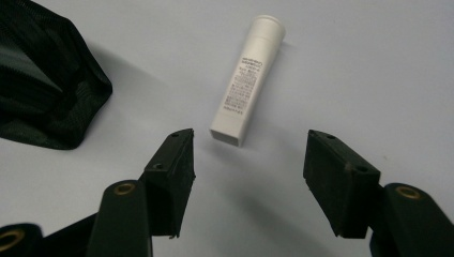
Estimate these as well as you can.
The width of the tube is 1.9 centimetres.
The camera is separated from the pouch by 11.9 centimetres.
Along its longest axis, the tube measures 9.0 centimetres.
